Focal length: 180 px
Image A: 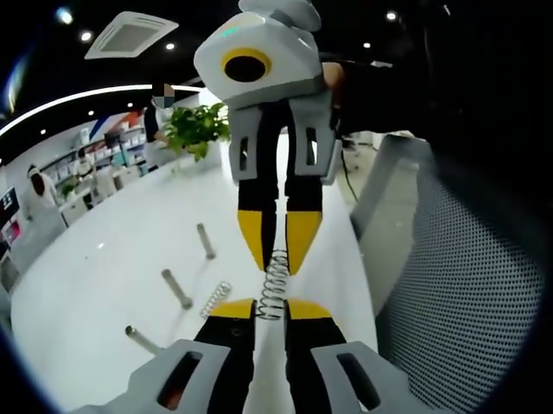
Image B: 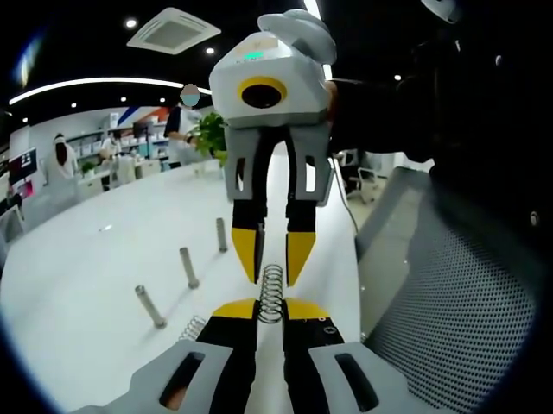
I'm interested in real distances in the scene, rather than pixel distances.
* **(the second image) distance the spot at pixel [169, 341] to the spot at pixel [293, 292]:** 158mm
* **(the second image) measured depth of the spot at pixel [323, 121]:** 126mm
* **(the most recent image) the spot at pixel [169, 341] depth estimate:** 130mm
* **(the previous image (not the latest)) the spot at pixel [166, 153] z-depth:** 1238mm
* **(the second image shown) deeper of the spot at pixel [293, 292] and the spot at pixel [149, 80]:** the spot at pixel [149, 80]
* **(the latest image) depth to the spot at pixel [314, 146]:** 129mm
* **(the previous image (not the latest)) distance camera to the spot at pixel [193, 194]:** 526mm
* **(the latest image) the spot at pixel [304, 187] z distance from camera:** 132mm
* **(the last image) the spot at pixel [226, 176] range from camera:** 143mm
